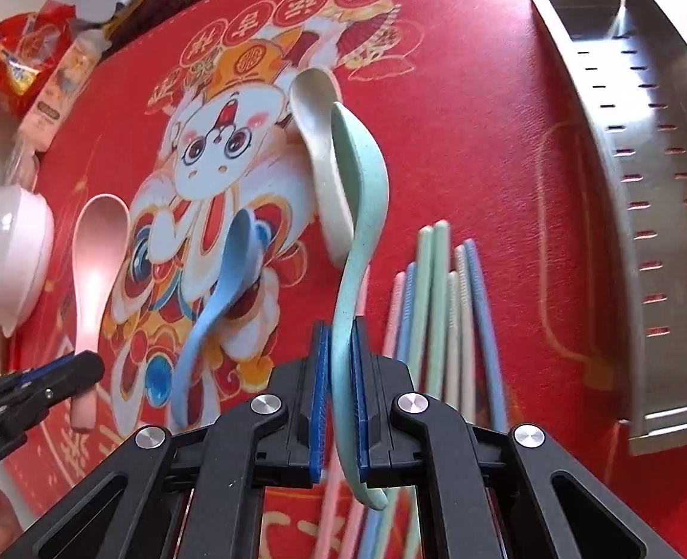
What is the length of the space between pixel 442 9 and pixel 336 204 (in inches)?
7.48

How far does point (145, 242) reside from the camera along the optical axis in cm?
28.6

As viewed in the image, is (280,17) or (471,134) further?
(280,17)

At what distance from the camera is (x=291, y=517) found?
17.4cm

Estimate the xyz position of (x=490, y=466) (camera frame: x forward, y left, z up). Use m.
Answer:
(0.064, -0.030, -0.039)

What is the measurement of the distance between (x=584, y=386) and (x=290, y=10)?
15.74 inches

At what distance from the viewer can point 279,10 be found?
0.31 meters

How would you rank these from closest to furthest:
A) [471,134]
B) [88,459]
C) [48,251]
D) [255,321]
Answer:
[471,134]
[255,321]
[88,459]
[48,251]

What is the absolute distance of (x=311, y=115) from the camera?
0.749 ft

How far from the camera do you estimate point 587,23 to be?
0.17 meters

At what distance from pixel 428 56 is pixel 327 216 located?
139mm

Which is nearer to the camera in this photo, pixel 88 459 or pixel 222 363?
pixel 222 363

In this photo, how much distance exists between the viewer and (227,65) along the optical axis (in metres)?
0.32

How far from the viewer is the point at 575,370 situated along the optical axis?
5.49 inches

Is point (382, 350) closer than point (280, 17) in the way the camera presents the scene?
Yes

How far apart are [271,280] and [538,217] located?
0.504 feet

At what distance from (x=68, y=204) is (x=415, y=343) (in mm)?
489

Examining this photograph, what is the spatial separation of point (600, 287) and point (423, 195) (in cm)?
10.5

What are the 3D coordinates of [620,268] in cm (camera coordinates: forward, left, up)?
(12.0, -11.3, 0.1)

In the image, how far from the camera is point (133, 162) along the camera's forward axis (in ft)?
1.11

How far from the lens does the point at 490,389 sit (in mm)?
151

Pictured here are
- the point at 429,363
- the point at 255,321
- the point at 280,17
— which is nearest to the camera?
the point at 429,363

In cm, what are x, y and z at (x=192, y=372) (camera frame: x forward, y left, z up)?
(22.7, 9.9, -6.4)
